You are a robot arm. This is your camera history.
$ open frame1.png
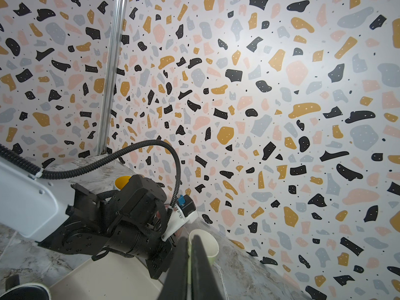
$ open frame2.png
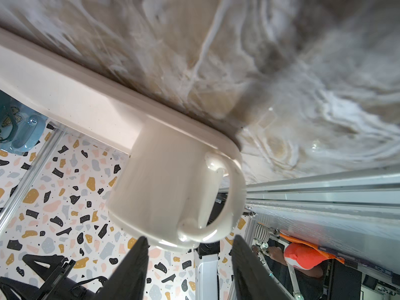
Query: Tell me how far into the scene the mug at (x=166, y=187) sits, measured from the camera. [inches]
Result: 4.3
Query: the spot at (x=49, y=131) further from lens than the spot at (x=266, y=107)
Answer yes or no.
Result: Yes.
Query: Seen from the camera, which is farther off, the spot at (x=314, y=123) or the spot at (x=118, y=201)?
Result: spot at (x=118, y=201)
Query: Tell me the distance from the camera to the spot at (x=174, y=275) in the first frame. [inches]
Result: 2.6
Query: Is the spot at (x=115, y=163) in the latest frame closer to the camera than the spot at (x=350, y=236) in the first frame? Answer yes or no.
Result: No.
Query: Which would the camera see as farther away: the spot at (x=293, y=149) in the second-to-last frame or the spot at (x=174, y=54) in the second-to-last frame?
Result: spot at (x=174, y=54) in the second-to-last frame
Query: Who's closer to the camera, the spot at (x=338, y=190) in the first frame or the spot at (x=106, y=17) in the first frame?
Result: spot at (x=338, y=190) in the first frame
